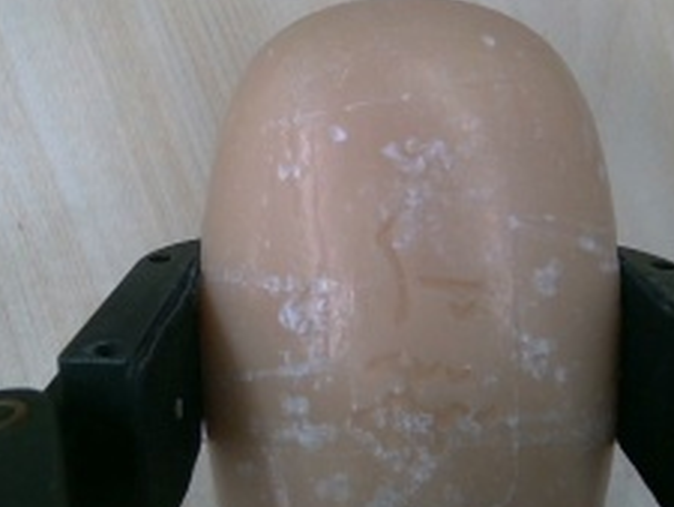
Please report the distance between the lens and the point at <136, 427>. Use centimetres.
Somewhere near 6.5 cm.

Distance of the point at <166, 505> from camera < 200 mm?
yes

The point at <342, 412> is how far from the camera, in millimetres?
It's roughly 70 mm from the lens.

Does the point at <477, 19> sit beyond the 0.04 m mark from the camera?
yes

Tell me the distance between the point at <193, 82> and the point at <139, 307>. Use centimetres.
Straight line: 9.6 cm.

